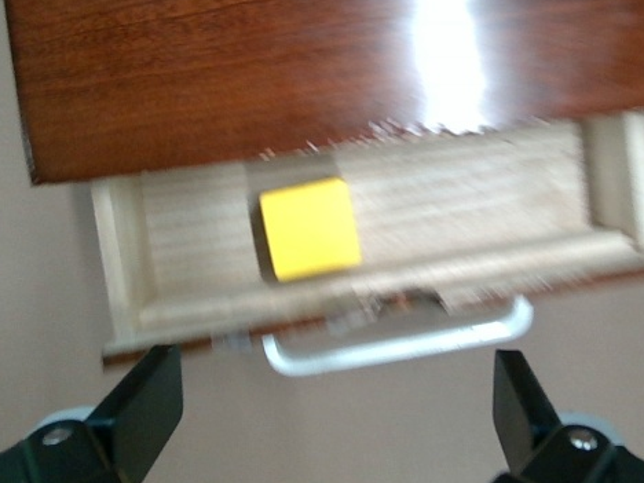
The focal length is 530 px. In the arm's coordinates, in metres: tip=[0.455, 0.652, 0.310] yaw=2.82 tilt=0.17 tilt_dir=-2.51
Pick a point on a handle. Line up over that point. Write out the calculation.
Handle: pixel (507, 325)
Where the gripper would land: (331, 272)
Gap right in the image ≈ 0.110 m
Gap up in the image ≈ -0.036 m
Image right, in the arm's axes = (cos(yaw), sin(yaw)) = (cos(2.82), sin(2.82)) = (-0.949, 0.316)
Image up, in the arm's axes = (-sin(yaw), cos(yaw)) = (-0.316, -0.949)
Move = gap right × image right + gap up × image up = 0.110 × (-0.949, 0.316) + (-0.036) × (-0.316, -0.949) = (-0.093, 0.069) m
New position = tip + move = (0.455, 0.652) + (-0.093, 0.069) = (0.362, 0.721) m
Length of the move = √((-0.093)² + 0.069²) = 0.116 m
Lined up before moving (within 0.02 m)? 0.116 ≥ 0.02, so no
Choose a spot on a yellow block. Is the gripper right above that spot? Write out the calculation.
Yellow block: pixel (308, 218)
Where the gripper would land: (331, 272)
Gap right in the image ≈ -0.013 m
Gap up in the image ≈ 0.034 m
Image right, in the arm's axes = (cos(yaw), sin(yaw)) = (cos(2.82), sin(2.82)) = (-0.949, 0.316)
Image up, in the arm's axes = (-sin(yaw), cos(yaw)) = (-0.316, -0.949)
Move = gap right × image right + gap up × image up = -0.013 × (-0.949, 0.316) + 0.034 × (-0.316, -0.949) = (0.002, -0.036) m
New position = tip + move = (0.455, 0.652) + (0.002, -0.036) = (0.457, 0.616) m
Length of the move = √(0.002² + (-0.036)²) = 0.036 m
Lined up (within 0.02 m)? 0.036 ≥ 0.02, so no
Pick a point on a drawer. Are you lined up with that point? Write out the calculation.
Drawer: pixel (471, 220)
Where the gripper would land: (331, 272)
Gap right in the image ≈ 0.095 m
Gap up in the image ≈ 0.028 m
Image right, in the arm's axes = (cos(yaw), sin(yaw)) = (cos(2.82), sin(2.82)) = (-0.949, 0.316)
Image up, in the arm's axes = (-sin(yaw), cos(yaw)) = (-0.316, -0.949)
Move = gap right × image right + gap up × image up = 0.095 × (-0.949, 0.316) + 0.028 × (-0.316, -0.949) = (-0.099, 0.003) m
New position = tip + move = (0.455, 0.652) + (-0.099, 0.003) = (0.356, 0.655) m
Length of the move = √((-0.099)² + 0.003²) = 0.099 m
Lined up (within 0.02 m)? 0.099 ≥ 0.02, so no
